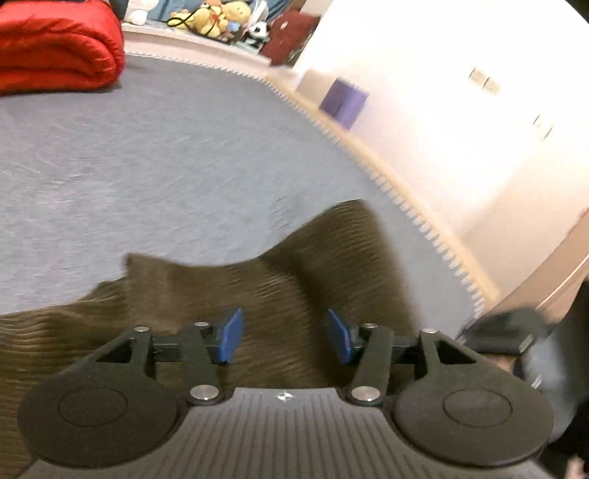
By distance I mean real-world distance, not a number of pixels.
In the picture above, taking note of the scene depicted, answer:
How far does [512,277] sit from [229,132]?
4.009 feet

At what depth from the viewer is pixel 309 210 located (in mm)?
568

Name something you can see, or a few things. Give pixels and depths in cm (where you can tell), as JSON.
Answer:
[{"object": "folded red blanket", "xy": [55, 44]}, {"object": "olive-brown corduroy pants", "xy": [279, 280]}, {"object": "purple box", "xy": [344, 103], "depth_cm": 120.9}, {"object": "grey mattress", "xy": [166, 154], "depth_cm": 47.8}]

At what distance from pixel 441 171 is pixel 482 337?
1123 millimetres

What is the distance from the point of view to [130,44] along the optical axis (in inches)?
31.49

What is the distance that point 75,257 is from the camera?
259 mm

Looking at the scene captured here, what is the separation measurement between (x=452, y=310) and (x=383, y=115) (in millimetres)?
1052

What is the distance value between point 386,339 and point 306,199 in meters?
0.522

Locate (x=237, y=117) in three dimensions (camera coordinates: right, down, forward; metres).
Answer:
(-0.151, -0.394, 0.759)

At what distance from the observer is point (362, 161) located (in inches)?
36.70

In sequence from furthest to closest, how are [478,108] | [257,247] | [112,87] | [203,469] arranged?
1. [478,108]
2. [112,87]
3. [257,247]
4. [203,469]

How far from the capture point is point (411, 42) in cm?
102.0

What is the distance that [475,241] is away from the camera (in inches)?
39.67

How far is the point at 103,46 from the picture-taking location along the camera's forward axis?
434 mm

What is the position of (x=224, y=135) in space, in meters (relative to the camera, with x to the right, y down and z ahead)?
(-0.158, -0.282, 0.640)

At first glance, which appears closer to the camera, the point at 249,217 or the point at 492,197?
the point at 249,217

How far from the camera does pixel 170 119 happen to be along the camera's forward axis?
585 millimetres

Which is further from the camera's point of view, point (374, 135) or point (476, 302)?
point (374, 135)
